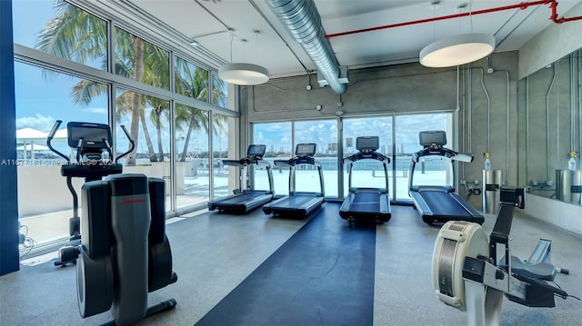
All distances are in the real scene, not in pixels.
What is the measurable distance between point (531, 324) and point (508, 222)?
36.9 inches

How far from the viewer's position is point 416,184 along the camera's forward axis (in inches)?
256

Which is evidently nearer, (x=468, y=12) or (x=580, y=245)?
(x=580, y=245)

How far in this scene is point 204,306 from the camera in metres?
2.20

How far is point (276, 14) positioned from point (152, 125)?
3.54 m

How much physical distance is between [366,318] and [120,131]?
189 inches

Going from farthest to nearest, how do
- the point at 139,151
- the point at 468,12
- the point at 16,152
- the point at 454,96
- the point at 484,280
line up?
the point at 454,96 → the point at 139,151 → the point at 468,12 → the point at 16,152 → the point at 484,280

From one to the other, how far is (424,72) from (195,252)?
21.1ft

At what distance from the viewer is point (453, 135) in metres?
6.24

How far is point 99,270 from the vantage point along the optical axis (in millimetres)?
1665

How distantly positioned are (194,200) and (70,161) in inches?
135

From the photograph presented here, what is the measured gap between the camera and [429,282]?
2.54 meters

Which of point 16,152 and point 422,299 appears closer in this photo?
point 422,299

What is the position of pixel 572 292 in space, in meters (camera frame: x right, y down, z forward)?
(2.57, 1.19, 2.34)

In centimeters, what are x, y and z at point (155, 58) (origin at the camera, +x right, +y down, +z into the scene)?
(-279, -216, 529)

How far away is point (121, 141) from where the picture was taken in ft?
15.2

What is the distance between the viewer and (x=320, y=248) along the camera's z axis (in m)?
3.51

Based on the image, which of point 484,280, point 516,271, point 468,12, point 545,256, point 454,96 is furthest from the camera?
point 454,96

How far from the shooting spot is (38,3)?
3.50 m

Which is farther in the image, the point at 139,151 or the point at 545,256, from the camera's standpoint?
the point at 139,151

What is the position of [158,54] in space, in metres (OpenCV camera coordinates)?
(-2.77, -2.29, 5.36)

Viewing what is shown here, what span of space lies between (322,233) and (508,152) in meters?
4.89

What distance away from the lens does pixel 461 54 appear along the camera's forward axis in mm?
3746
